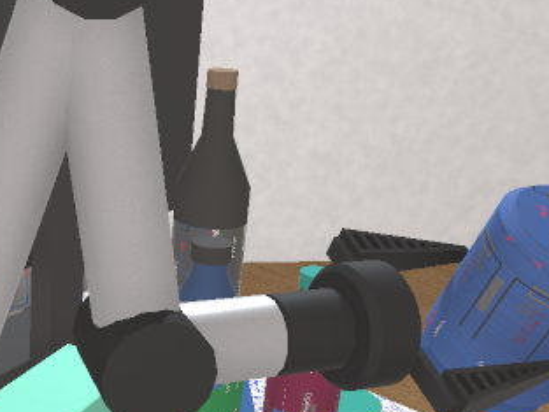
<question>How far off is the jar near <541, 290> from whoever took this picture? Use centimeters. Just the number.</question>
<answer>52</answer>
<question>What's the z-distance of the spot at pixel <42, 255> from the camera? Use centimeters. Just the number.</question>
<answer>86</answer>
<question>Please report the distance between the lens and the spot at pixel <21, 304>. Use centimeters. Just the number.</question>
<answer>104</answer>
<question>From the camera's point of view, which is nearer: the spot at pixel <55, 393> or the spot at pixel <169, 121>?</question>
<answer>spot at pixel <55, 393></answer>
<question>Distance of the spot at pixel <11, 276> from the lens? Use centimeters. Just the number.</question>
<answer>42</answer>
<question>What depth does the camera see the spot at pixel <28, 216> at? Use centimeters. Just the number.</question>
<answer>41</answer>
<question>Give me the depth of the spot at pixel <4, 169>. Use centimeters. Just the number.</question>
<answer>40</answer>
